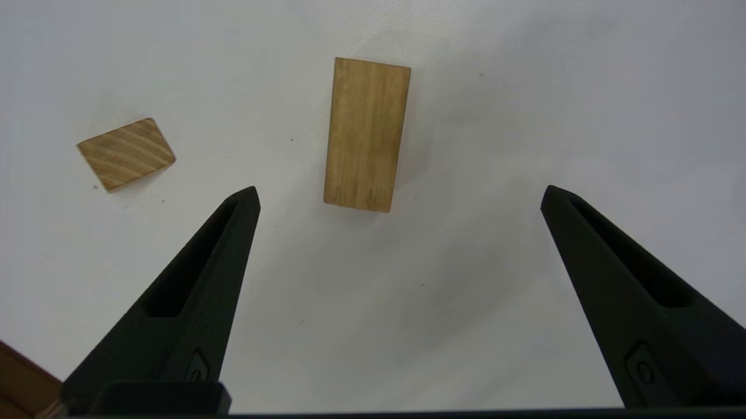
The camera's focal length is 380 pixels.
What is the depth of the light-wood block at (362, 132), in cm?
15.0
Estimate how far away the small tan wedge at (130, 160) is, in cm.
17.6
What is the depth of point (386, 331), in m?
0.219
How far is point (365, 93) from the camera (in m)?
0.144
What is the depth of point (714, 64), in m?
0.155
